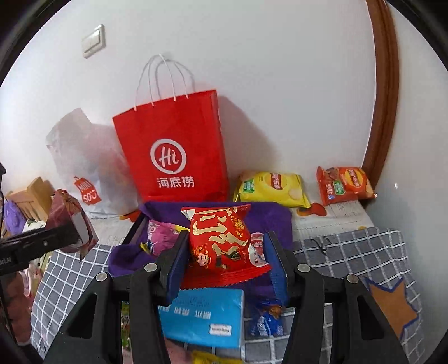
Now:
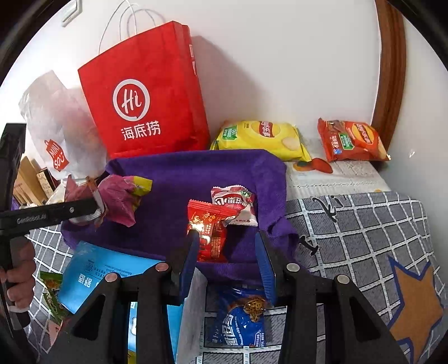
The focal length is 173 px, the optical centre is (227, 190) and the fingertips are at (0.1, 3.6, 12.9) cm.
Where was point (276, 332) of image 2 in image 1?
[288, 327]
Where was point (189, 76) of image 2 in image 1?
[219, 140]
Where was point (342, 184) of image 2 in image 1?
[333, 224]
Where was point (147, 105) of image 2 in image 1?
[183, 163]
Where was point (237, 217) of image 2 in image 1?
[261, 256]
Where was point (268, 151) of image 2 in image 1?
[278, 202]
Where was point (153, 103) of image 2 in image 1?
[188, 162]
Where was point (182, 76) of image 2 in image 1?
[215, 141]
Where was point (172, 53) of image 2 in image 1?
[207, 121]
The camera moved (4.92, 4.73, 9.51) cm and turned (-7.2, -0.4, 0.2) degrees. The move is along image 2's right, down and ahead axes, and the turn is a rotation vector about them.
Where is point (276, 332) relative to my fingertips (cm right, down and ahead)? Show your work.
Match in image 1: (288, 327)
Lens distortion: too large to triangulate
Estimated depth ≈ 11.5 cm
Right of the camera ≈ 4.6 cm
Down from the camera ≈ 13.2 cm
From the fingertips = (right, down, depth) − fingertips = (4.6, 13.2, 11.5) − (0.1, 3.6, 12.9) = (4.5, 9.6, -1.4) cm
Would the fingertips close on that exact spot? no
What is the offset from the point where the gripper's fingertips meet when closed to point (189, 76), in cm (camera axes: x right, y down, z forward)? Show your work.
Match in image 1: (219, 140)
Lens distortion: too large to triangulate
Estimated depth ≈ 23.9 cm
Right of the camera ≈ -6.4 cm
Down from the camera ≈ -19.1 cm
From the fingertips = (right, down, depth) − fingertips = (-6.4, -19.1, 23.9) − (0.1, 3.6, 12.9) = (-6.5, -22.7, 11.0) cm
Would the fingertips close on that exact spot? no
